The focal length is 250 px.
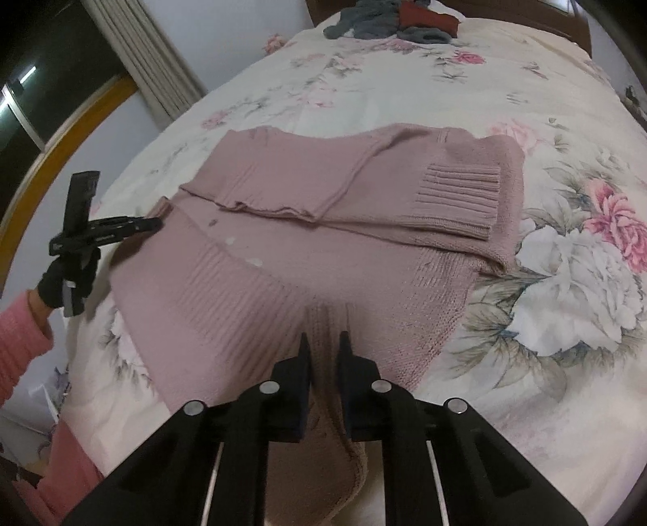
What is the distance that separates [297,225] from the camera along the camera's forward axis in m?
0.230

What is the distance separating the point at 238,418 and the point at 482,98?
0.466 meters

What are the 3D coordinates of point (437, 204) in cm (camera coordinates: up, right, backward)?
(5.6, 8.9, -17.5)

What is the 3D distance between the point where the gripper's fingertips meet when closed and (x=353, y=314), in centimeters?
3.5

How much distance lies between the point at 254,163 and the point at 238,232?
120mm

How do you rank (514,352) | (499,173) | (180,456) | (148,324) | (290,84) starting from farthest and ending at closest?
(290,84), (148,324), (499,173), (514,352), (180,456)

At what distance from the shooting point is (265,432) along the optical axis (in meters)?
0.061

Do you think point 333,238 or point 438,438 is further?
point 333,238

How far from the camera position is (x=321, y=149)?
0.275 m

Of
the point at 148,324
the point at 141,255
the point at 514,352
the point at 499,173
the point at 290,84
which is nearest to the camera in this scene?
the point at 514,352

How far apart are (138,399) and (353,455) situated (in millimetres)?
225

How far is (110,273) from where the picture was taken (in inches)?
11.35

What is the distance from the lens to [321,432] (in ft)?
0.370

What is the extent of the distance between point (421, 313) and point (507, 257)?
0.072 metres

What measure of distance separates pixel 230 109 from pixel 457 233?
0.688m

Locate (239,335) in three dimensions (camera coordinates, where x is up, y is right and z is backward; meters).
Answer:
(-0.044, -0.063, -0.175)

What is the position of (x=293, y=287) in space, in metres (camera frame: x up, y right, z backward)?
(-0.008, -0.023, -0.187)

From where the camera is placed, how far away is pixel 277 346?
0.160 meters

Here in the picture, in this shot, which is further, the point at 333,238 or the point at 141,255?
the point at 141,255

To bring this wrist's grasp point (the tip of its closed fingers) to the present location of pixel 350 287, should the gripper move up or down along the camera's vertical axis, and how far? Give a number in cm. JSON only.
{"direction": "up", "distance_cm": 2.8}

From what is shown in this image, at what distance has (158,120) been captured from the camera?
0.952 meters

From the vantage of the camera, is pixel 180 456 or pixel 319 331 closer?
pixel 180 456

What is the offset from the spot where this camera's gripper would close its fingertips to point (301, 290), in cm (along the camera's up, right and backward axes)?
(2.6, -1.8, -5.3)

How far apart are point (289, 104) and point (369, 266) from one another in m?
0.459

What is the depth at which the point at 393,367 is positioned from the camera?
0.127 m

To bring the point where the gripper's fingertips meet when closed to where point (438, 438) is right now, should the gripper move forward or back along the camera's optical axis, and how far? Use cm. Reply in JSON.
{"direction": "back", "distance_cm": 6.9}

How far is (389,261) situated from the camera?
17.4 centimetres
